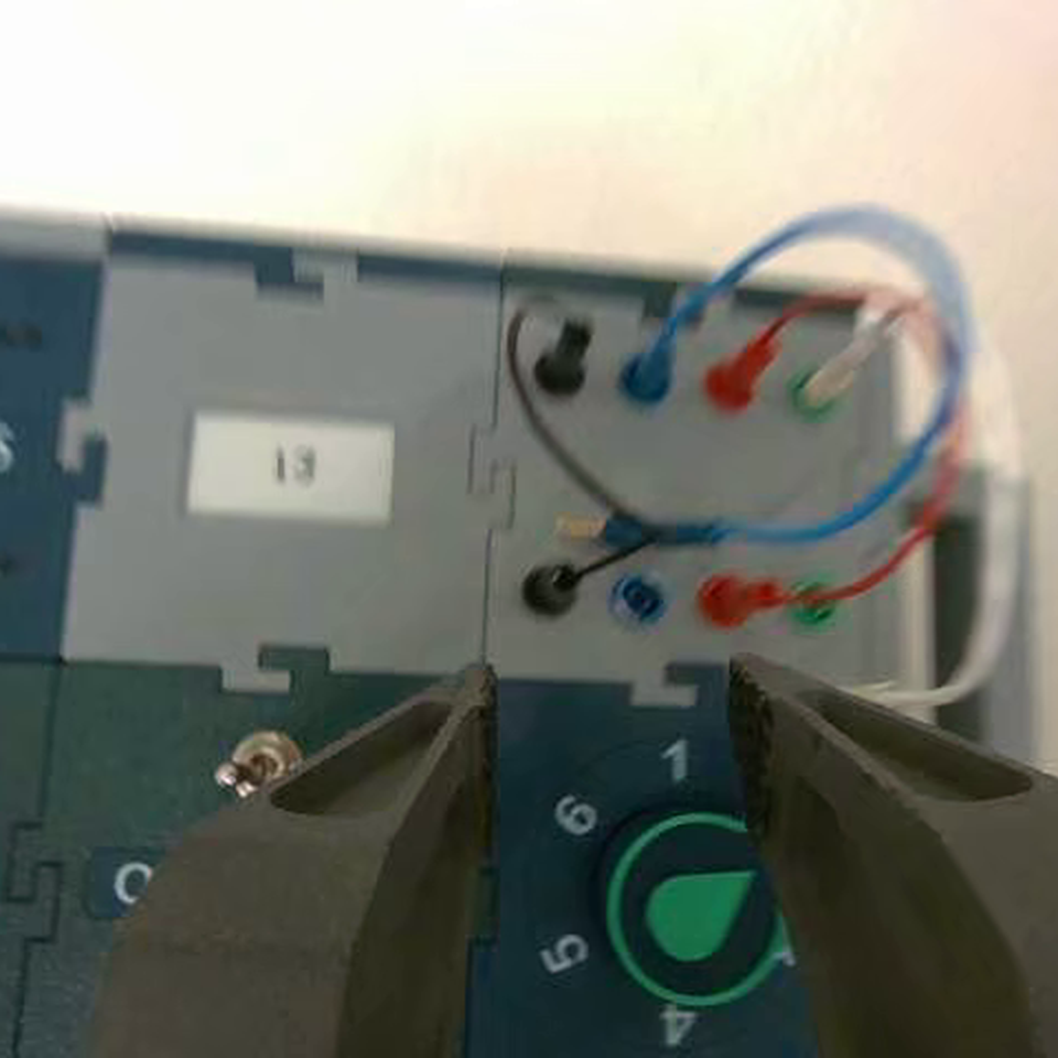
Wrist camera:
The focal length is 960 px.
Q1. How wide is the pale rectangular display at [276, 468], for grasping purposes? In metres, please. Just the number.
A1. 0.025

Q2. Depth reading at the pale rectangular display at [276, 468]? In metres, please. Just the number.
A2. 0.236

Q3. Figure out the length of the pale rectangular display at [276, 468]. In metres, please. Just the number.
A3. 0.049

